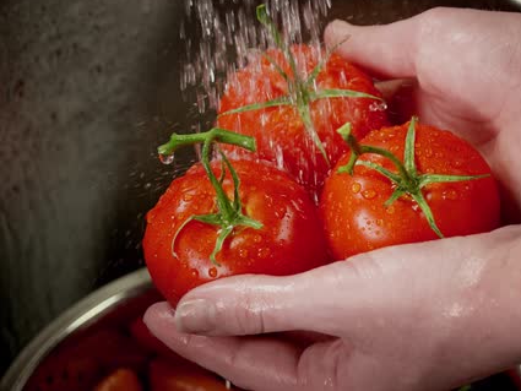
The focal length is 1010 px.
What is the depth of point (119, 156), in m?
0.525
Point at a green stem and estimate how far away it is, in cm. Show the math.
Position in the image: (298, 83)
Opposite edges: (256, 7), (330, 164)
Size in the image = √((330 - 256)² + (164 - 7)²) = 174 px
Actual size ≈ 6.9 cm
Depth = focal length × actual size / size in the image = 1010 × 6.9 / 174 = 40.1 cm
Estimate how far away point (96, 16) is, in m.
0.509
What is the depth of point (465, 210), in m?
0.376
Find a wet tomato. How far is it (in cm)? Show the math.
Position in the image: (244, 244)
Opposite edges: (144, 244), (315, 215)
Size in the image = √((315 - 144)² + (244 - 215)²) = 173 px
Actual size ≈ 6.4 cm
Depth = focal length × actual size / size in the image = 1010 × 6.4 / 173 = 37.4 cm
